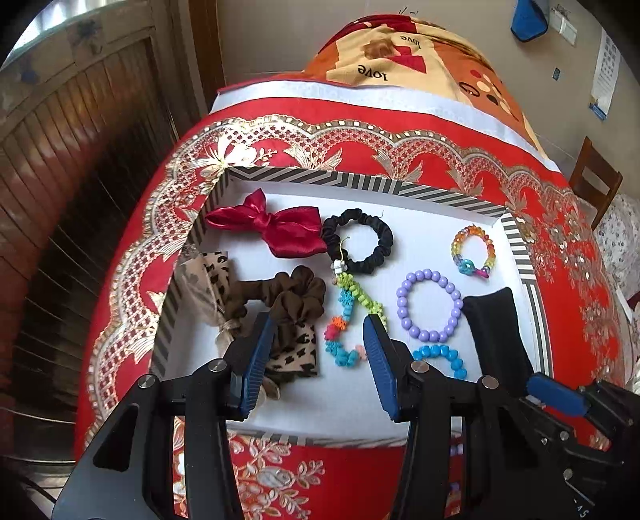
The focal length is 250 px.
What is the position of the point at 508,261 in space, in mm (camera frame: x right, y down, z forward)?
(219, 0, 220)

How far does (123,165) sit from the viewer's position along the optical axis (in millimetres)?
317

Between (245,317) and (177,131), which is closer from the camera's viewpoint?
(245,317)

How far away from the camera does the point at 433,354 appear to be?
17.2 centimetres

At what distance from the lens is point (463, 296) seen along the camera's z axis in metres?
0.205

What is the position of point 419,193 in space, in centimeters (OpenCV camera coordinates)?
(10.7, -7.3, 23.6)

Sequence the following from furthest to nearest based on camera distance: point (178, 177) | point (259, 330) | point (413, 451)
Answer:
point (178, 177) → point (259, 330) → point (413, 451)

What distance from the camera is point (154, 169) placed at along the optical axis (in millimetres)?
414

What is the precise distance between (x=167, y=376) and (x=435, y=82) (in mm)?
530

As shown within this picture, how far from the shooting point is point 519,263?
8.01 inches

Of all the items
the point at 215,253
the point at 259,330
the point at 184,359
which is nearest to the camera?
the point at 259,330

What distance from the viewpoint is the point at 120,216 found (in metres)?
0.331

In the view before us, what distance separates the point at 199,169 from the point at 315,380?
0.923 ft

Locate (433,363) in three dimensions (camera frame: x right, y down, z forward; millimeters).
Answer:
(95, 82, 173)

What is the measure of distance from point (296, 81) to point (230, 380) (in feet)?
1.280

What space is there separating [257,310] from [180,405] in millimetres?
117

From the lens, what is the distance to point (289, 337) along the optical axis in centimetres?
16.8

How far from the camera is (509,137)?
0.987 ft

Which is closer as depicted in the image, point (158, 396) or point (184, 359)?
point (158, 396)

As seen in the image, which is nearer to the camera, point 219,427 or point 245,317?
point 219,427

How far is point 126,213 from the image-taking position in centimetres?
34.7

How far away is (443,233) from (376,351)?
19.5 cm

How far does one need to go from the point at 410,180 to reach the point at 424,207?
5.5 centimetres
